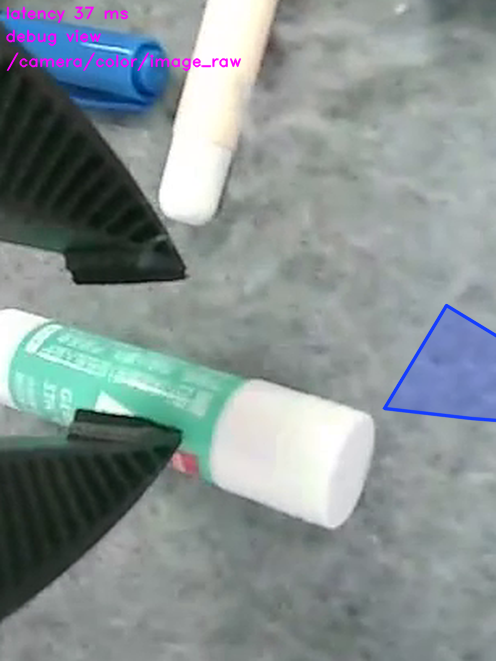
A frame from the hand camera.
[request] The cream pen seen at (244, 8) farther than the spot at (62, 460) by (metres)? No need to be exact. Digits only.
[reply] 0.03
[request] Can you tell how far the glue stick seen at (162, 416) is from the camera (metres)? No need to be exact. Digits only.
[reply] 0.13
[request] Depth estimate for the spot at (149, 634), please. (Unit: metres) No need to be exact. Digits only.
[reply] 0.15
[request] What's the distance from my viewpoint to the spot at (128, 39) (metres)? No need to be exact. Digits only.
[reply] 0.15
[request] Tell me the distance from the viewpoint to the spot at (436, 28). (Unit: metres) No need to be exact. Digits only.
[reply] 0.13
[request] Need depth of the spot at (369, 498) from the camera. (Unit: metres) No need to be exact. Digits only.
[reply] 0.13
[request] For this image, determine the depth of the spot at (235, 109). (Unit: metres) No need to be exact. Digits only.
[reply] 0.14
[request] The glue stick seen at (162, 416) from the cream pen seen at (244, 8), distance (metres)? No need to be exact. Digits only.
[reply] 0.08
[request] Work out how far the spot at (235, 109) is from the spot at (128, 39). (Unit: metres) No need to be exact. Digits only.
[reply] 0.03
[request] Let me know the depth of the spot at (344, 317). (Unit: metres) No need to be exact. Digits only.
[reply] 0.13
